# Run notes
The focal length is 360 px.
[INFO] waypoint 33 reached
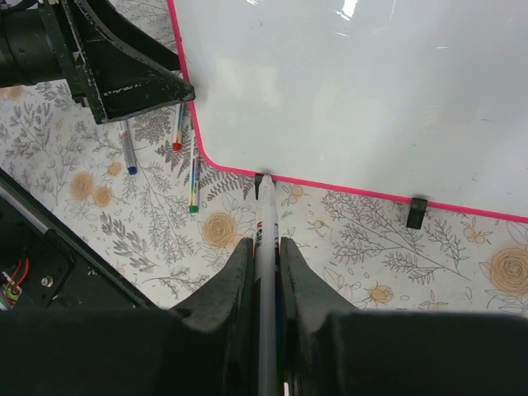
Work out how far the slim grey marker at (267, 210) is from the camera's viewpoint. about 151 mm
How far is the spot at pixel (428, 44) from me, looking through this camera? about 245 mm
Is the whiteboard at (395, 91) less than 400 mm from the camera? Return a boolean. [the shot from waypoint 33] true
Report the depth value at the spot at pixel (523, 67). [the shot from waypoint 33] about 232 mm
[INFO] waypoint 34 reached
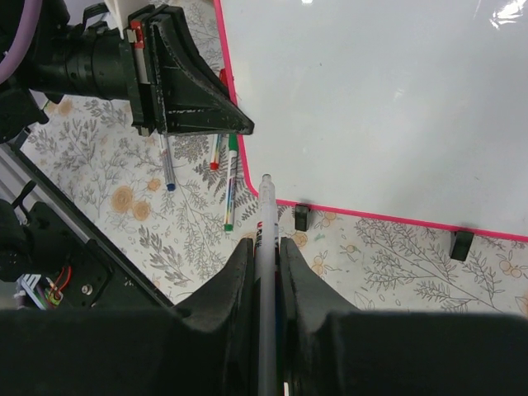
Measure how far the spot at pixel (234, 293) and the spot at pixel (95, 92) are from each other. about 293 mm
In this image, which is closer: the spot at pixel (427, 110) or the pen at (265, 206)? the pen at (265, 206)
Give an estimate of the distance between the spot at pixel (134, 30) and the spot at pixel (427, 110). about 233 mm
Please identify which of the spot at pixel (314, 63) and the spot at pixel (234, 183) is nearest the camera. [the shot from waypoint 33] the spot at pixel (314, 63)
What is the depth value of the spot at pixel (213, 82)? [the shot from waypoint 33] about 333 mm
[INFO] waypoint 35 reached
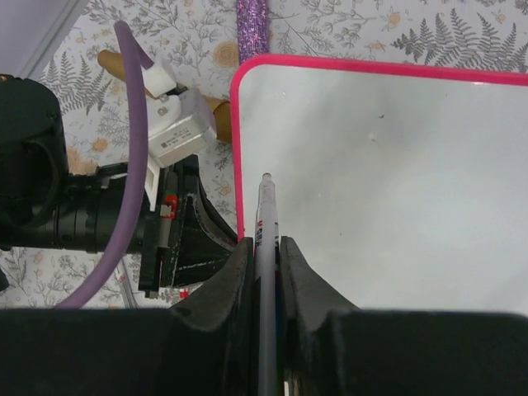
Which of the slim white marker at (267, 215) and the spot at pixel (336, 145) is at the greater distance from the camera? the spot at pixel (336, 145)
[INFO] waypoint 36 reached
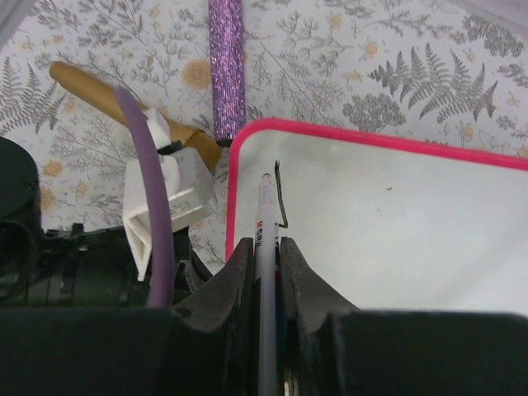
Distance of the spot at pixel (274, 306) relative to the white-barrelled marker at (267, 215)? about 49 mm
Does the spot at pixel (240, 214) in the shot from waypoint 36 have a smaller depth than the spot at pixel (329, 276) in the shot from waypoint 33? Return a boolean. true
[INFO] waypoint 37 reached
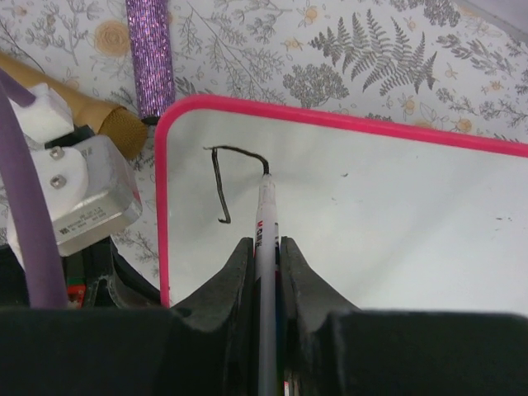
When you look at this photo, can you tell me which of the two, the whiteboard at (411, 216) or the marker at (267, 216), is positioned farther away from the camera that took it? the whiteboard
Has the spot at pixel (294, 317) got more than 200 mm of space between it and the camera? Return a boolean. false
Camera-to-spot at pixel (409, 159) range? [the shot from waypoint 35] about 243 mm
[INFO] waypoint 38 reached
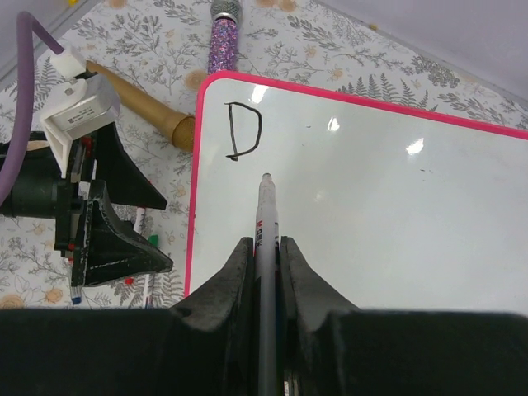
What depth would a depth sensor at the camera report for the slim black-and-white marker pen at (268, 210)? about 151 mm
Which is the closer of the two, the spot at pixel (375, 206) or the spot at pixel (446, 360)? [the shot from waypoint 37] the spot at pixel (446, 360)
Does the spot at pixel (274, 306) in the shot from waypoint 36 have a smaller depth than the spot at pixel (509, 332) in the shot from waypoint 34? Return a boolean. false
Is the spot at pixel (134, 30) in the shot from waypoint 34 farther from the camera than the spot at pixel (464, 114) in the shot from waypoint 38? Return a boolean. false
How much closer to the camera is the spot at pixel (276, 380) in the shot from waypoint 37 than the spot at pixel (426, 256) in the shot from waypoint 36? 165 mm
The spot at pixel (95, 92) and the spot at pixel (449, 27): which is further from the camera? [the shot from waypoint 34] the spot at pixel (95, 92)
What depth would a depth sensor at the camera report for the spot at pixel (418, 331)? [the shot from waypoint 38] about 33 mm
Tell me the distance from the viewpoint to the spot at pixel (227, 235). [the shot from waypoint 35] about 308 mm
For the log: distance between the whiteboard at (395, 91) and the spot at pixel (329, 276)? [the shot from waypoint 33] about 186 mm
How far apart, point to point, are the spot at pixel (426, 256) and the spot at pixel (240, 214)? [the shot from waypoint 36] about 133 mm
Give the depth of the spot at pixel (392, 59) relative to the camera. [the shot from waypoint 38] about 568 mm
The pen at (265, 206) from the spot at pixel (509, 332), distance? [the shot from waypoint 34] about 123 mm
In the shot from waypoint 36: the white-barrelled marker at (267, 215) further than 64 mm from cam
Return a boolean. true
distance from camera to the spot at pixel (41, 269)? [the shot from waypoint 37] about 86 mm
